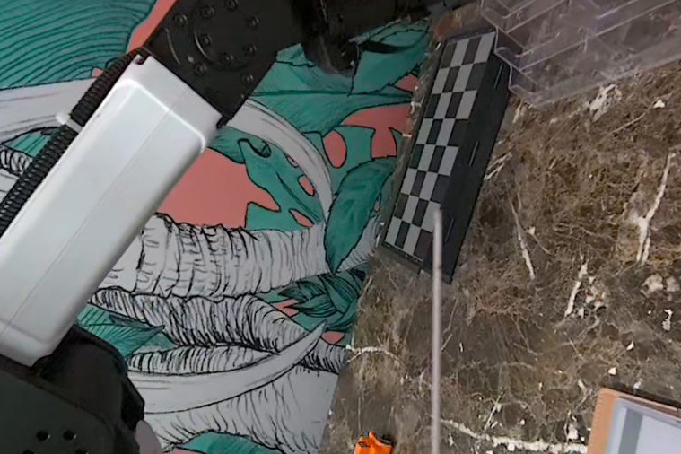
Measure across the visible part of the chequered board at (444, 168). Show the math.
True span ≈ 23.2 cm
Opposite edges: (416, 264), (485, 29)
Span in pixels = sqrt((485 - 416)^2 + (264 - 29)^2) = 245 px
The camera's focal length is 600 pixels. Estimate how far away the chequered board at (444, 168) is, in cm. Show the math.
Depth = focal length * true span / span in pixels = 600 * 23.2 / 245 = 56.8 cm
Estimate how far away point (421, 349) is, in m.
0.63
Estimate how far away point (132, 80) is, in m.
0.33
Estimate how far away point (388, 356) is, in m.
0.70
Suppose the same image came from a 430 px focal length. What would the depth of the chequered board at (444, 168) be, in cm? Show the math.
Depth = focal length * true span / span in pixels = 430 * 23.2 / 245 = 40.7 cm
